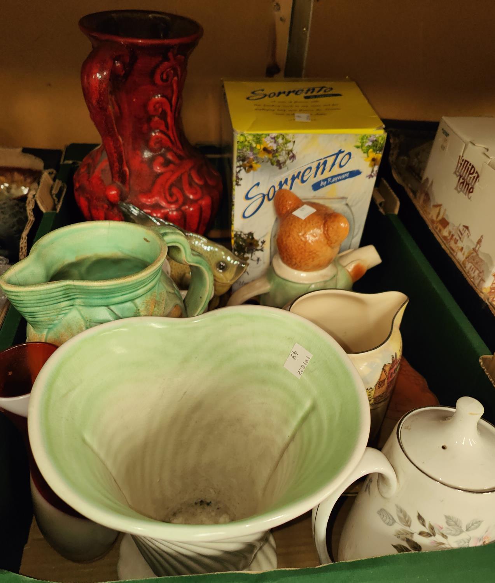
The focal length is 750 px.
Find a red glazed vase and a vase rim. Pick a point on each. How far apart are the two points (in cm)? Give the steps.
Red glazed vase: at (142, 122), depth ≈ 80.1 cm
Vase rim: at (103, 17), depth ≈ 79.3 cm
Difference across the image ≈ 11.6 cm
Depth difference = 80.1 − 79.3 = 0.8 cm
Total distance = √(difference across the image² + depth difference²) = √(11.6² + 0.8²) = 11.6 cm
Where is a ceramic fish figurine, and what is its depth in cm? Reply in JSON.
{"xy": [203, 247], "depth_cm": 78.4}
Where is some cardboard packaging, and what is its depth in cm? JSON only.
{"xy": [299, 157], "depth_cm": 82.0}
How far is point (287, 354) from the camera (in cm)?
64.9
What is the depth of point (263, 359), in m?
0.66
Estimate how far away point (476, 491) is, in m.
0.60
